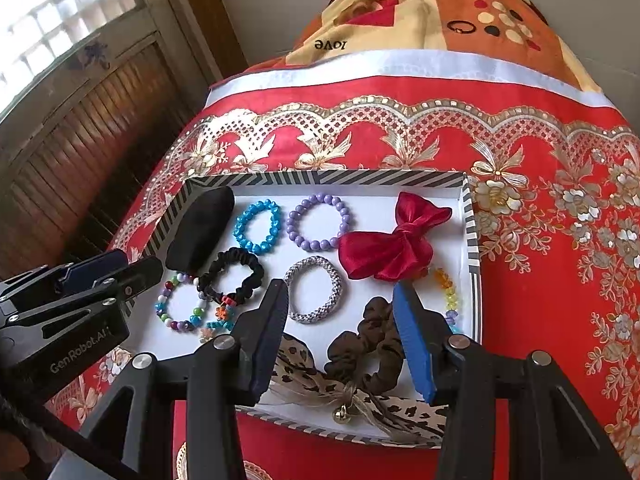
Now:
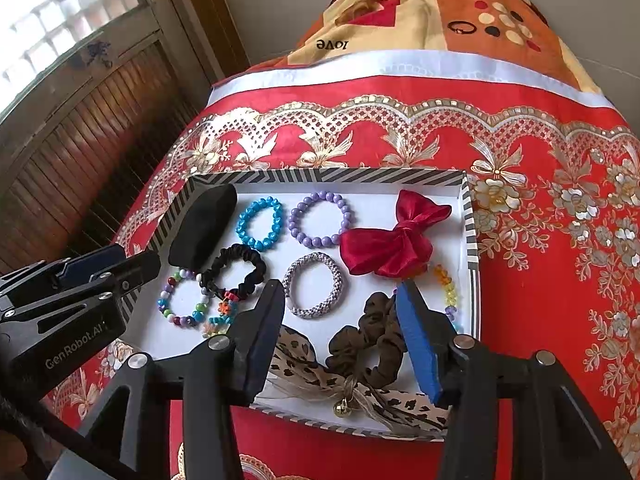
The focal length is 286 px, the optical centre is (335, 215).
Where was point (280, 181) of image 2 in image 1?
[277, 183]
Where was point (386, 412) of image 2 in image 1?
[386, 419]
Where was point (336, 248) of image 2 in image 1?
[334, 252]
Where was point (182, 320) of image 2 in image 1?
[179, 324]
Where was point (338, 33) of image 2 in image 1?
[337, 33]
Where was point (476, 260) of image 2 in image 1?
[477, 263]
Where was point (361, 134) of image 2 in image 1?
[360, 135]
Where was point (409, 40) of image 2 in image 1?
[407, 40]
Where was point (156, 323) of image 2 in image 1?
[153, 327]
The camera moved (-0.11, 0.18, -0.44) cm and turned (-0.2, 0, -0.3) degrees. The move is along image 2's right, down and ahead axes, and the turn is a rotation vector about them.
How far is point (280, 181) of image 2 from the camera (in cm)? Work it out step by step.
Match in image 1: (277, 183)
Lens distortion: small
With the camera's turn undone = (277, 183) rotated by (0.2, 0, 0.3) degrees = (277, 182)
Parallax in x = 277 - 280 = -3 px, too small to triangulate
Depth: about 31.0 cm
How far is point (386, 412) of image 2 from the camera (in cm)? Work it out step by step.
Match in image 1: (386, 419)
Lens distortion: too large to triangulate
Depth: about 14.4 cm
